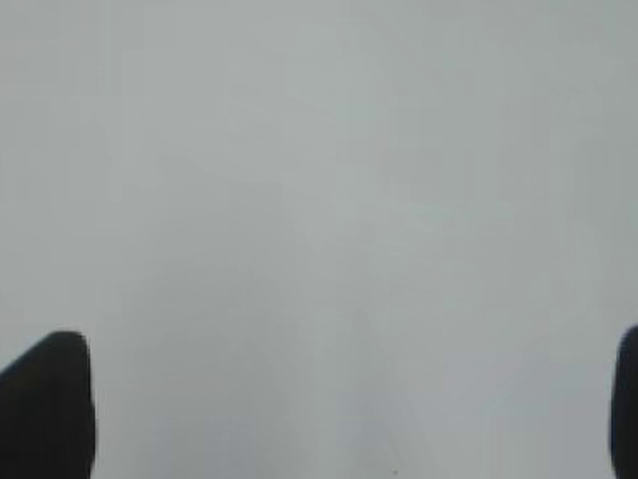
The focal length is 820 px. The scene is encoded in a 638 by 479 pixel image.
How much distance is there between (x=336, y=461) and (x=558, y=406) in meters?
0.105

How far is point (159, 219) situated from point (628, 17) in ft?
1.183

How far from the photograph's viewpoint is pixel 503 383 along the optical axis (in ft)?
1.294

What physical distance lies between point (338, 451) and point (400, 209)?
0.478 feet

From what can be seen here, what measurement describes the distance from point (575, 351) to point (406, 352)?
8.1 centimetres

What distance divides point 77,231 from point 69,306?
50mm

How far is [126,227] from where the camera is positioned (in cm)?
46.2

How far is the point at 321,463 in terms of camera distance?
1.224 ft

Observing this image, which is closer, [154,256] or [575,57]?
[154,256]

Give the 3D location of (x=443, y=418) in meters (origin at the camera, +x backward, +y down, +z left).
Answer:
(-0.385, 0.080, -0.057)

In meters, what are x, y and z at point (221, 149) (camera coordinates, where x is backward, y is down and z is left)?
(-0.500, -0.055, 0.060)

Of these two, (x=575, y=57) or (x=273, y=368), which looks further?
(x=575, y=57)

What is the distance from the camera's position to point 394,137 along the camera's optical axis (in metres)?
0.502

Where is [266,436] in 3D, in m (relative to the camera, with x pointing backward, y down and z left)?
(-0.382, 0.087, 0.023)

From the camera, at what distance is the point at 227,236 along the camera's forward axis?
1.498ft

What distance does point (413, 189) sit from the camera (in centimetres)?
47.3

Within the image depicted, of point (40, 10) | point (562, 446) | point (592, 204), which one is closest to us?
point (562, 446)

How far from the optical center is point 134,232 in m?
0.459

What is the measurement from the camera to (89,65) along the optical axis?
1.824ft

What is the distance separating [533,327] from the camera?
0.413m

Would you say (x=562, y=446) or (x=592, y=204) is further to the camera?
(x=592, y=204)

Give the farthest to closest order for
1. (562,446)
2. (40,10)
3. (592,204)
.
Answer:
1. (40,10)
2. (592,204)
3. (562,446)

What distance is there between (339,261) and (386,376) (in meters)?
0.072
